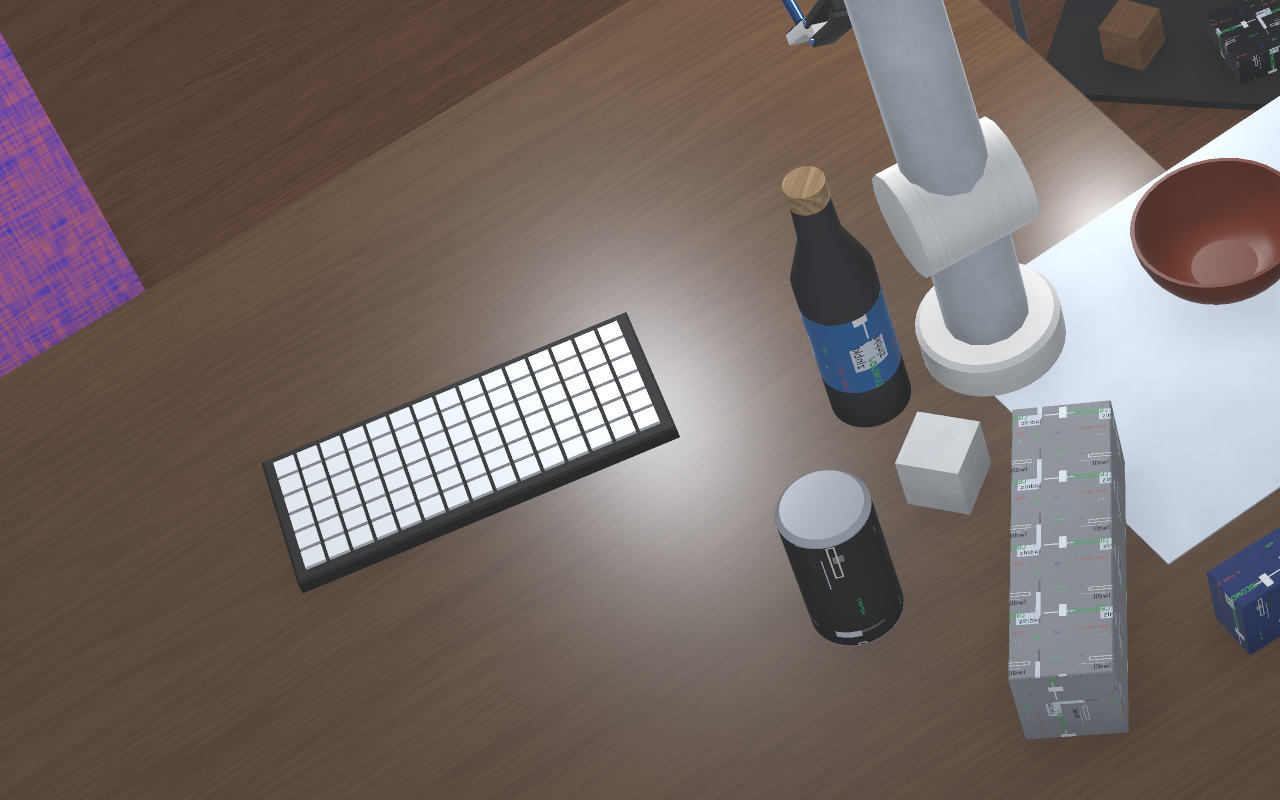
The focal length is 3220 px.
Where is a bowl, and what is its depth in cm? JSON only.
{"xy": [1211, 230], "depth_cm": 236.6}
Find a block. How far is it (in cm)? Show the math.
Position in the image: (943, 462)
Endpoints: (935, 508), (951, 417)
Apparent size = sqrt((951 - 935)^2 + (508 - 417)^2) = 92 px
Actual size: about 6.6 cm
Depth = focal length * actual size / apparent size = 3220 * 6.6 / 92 = 231.0 cm
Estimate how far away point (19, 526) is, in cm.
249.3
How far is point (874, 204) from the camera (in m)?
2.479
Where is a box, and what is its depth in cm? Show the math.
Position in the image: (1068, 572)
Endpoints: (1064, 405), (1069, 735)
Apparent size = sqrt((1069 - 1064)^2 + (735 - 405)^2) = 330 px
Actual size: about 23.5 cm
Depth = focal length * actual size / apparent size = 3220 * 23.5 / 330 = 229.3 cm
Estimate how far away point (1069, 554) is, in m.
2.131
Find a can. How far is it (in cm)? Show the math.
Position in the image: (839, 557)
Endpoints: (794, 573), (885, 542)
Apparent size = sqrt((885 - 794)^2 + (573 - 542)^2) = 96 px
Actual size: about 6.4 cm
Depth = focal length * actual size / apparent size = 3220 * 6.4 / 96 = 214.7 cm
